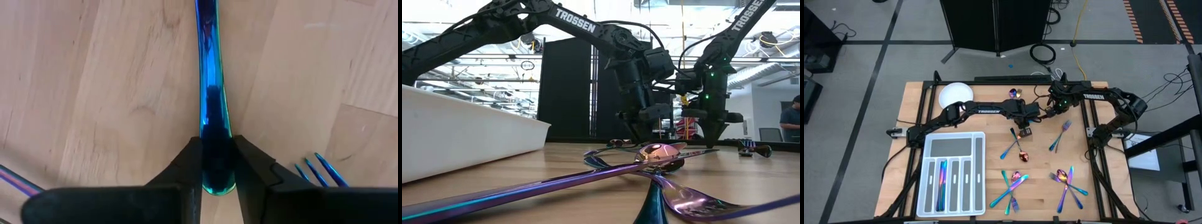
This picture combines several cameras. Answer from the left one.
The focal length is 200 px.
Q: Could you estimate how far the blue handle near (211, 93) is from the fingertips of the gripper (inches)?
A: The blue handle near (211, 93) is 1.3 inches away.
